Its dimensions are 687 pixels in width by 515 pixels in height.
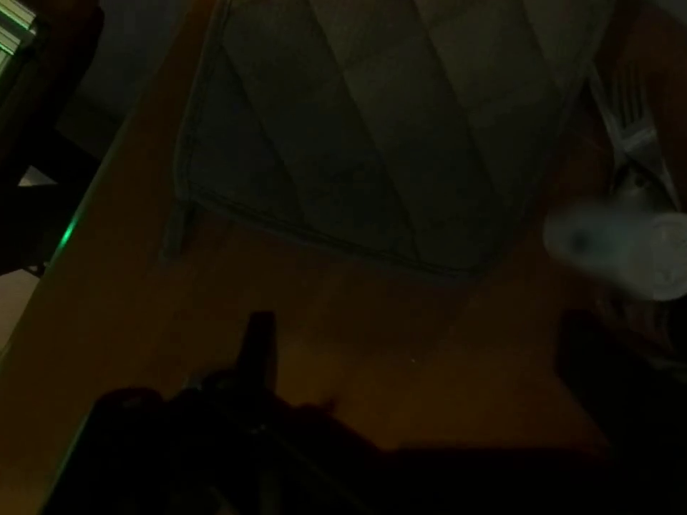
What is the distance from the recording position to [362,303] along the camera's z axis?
33.2 cm

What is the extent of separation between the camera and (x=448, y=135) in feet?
1.039

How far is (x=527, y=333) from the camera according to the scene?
34.2 cm

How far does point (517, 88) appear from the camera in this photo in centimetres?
31.4

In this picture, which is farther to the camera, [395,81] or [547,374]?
[547,374]

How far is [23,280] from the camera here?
127.0cm

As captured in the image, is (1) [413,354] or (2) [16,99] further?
(2) [16,99]

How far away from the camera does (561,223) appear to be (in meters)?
0.326

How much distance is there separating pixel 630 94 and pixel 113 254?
32.6 cm

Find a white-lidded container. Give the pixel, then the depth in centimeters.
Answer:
(673, 256), 28.9 centimeters

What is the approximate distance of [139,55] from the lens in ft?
3.703

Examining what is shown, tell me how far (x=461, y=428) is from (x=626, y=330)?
123 millimetres

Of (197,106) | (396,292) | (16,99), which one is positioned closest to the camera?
(197,106)

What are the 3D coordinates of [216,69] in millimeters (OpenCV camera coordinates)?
(-74, -109, 303)

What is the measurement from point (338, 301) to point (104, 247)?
147 millimetres

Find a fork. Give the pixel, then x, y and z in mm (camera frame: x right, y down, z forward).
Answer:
(637, 132), at (174, -74, 320)

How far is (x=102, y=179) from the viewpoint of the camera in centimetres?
31.1

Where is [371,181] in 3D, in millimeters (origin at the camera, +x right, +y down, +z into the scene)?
(17, -46, 319)

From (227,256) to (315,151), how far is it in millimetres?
83
